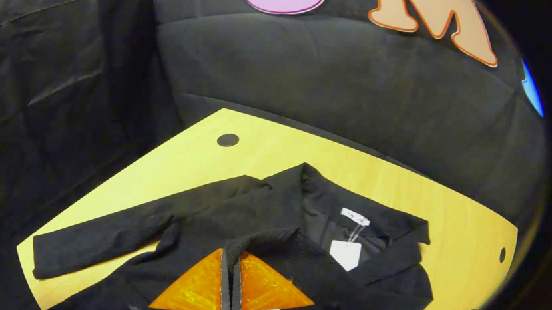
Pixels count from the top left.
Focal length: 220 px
the surface at (328, 223) camera range: 336 millimeters
the surface at (292, 118) distance from lens: 675 millimeters
closer to camera (the surface at (253, 262) vs the surface at (152, 98)): The surface at (253, 262)
far object the surface at (354, 75) vs the surface at (172, 210): The surface at (354, 75)
depth reading for the surface at (385, 271): 238 millimeters
